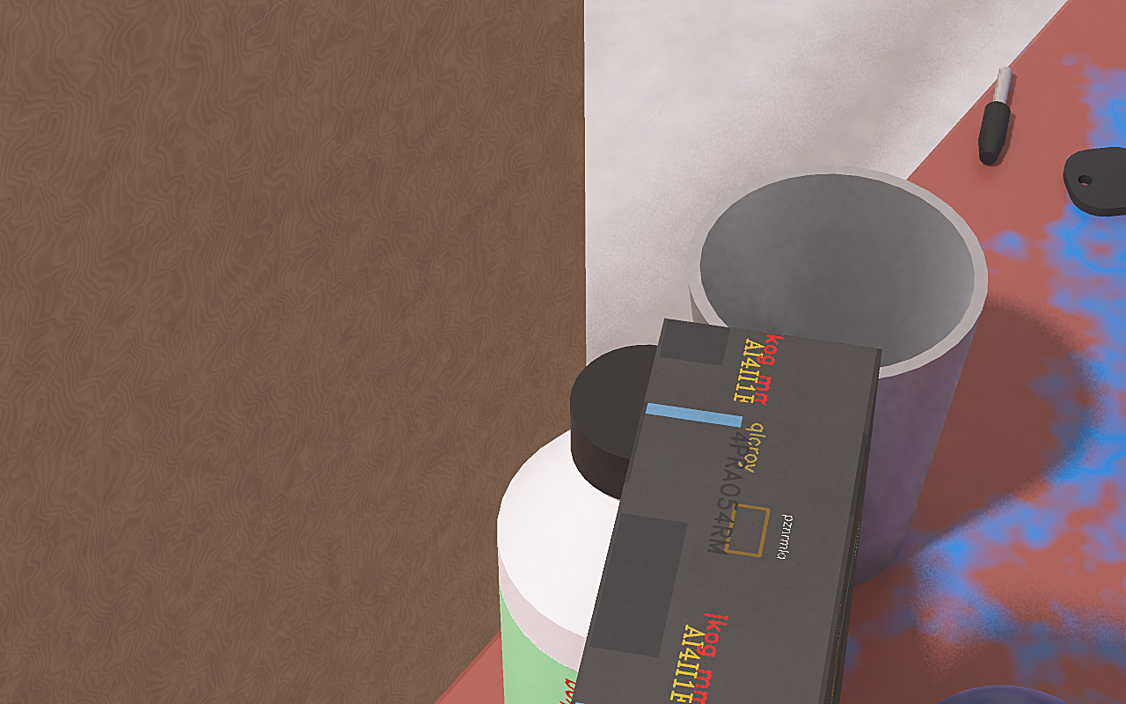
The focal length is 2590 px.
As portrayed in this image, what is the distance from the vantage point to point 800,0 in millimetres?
1894

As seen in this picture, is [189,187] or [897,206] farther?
[189,187]

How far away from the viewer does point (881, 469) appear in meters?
0.593

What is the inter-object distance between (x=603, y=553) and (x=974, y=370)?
20.2cm

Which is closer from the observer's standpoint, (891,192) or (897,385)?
(897,385)

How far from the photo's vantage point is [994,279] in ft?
2.309

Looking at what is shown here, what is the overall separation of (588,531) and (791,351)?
0.092 metres

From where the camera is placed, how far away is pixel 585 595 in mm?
513

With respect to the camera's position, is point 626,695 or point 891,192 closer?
point 626,695

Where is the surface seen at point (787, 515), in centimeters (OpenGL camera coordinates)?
(3.6, -2.6, -41.0)

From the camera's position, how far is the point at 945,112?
1812mm

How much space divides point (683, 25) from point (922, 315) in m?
1.282

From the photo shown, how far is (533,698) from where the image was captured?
21.46 inches

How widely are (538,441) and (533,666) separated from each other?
31.74 inches

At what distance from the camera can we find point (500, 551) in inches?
20.85

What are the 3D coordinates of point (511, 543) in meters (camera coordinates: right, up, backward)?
(-0.010, -0.039, -0.527)

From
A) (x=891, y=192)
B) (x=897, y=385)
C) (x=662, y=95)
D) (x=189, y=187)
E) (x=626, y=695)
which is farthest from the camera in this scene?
(x=662, y=95)

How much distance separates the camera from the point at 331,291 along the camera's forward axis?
3.584 ft

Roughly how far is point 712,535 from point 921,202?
0.689ft

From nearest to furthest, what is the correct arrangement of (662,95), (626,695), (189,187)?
(626,695)
(189,187)
(662,95)

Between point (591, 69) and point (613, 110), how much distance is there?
1.82 inches

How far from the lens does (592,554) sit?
0.511 m

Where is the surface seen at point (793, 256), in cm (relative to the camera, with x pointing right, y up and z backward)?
(5.5, 2.3, -61.9)
